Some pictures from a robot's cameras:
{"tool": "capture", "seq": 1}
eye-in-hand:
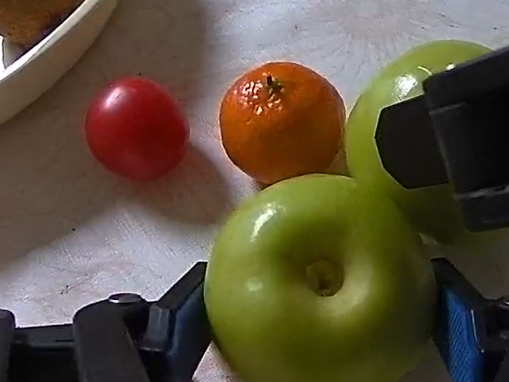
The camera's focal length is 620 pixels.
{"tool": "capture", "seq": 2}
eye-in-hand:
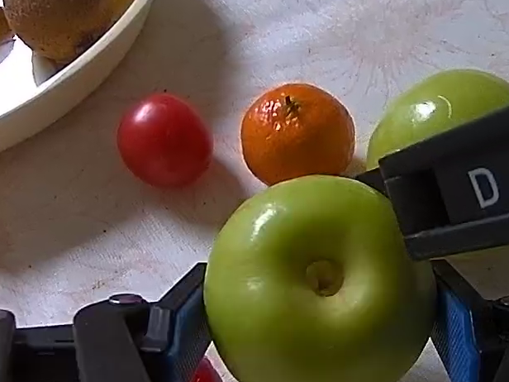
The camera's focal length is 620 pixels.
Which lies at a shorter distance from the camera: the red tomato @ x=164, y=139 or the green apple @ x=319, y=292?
That's the green apple.
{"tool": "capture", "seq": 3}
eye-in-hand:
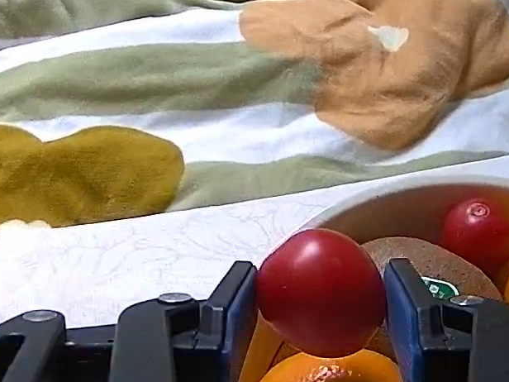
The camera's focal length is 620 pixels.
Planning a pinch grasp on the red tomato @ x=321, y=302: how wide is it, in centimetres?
My estimate is 3.1 cm.
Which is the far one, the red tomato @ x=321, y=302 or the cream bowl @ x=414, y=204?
The cream bowl, by depth.
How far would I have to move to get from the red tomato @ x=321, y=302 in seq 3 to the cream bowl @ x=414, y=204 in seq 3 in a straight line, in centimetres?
Straight line: 10.7 cm.
